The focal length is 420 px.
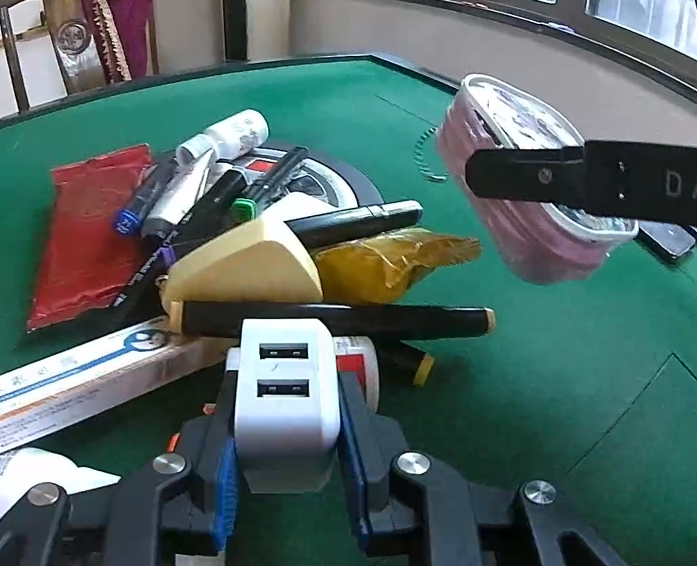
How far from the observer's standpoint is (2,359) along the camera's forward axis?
16.2 centimetres

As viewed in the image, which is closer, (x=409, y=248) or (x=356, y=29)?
(x=409, y=248)

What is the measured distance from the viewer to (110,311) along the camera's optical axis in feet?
0.564

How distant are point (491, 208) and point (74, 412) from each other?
0.581 ft

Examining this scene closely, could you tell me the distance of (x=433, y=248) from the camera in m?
0.182

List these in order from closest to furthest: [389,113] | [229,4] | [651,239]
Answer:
[651,239]
[389,113]
[229,4]

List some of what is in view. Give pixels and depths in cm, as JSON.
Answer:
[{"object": "white charger", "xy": [285, 393], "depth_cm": 9.8}]

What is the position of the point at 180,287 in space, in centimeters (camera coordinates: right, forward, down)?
(-6.4, 15.1, 0.2)

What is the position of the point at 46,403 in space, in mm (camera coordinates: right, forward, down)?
(-106, 117, 45)

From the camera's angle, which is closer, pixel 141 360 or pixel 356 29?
pixel 141 360

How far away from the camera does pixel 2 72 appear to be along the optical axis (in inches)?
52.38

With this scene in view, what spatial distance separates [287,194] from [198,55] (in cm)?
214.5

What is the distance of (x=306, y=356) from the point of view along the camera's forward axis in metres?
0.107

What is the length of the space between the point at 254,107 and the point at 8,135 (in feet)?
1.136

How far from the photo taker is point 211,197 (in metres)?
0.212

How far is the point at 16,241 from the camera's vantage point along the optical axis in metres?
0.235

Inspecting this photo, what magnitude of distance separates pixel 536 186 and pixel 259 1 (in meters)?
1.949

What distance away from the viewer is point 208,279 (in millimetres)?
150
